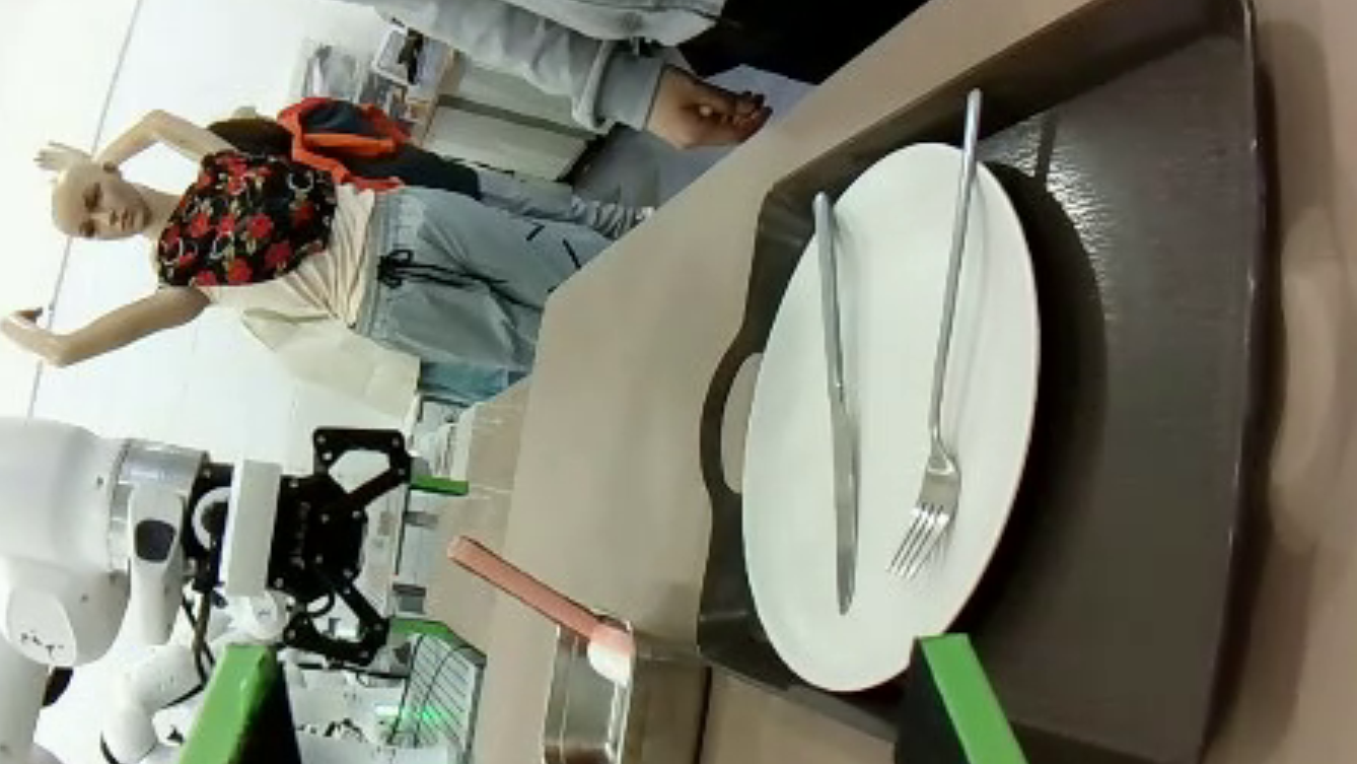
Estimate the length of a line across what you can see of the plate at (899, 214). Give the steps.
Actual span ≈ 25.2 cm
Opposite edges: (842, 688), (940, 146)
Span in pixels = √((940 - 842)² + (688 - 146)²) = 551 px
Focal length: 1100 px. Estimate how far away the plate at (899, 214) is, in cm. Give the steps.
Depth = focal length × actual span / span in pixels = 1100 × 25.2 / 551 = 50.3 cm
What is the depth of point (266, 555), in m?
0.590
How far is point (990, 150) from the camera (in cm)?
47.6
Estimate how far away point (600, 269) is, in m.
1.142
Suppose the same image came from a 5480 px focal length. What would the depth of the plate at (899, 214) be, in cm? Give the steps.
Depth = focal length × actual span / span in pixels = 5480 × 25.2 / 551 = 250.6 cm
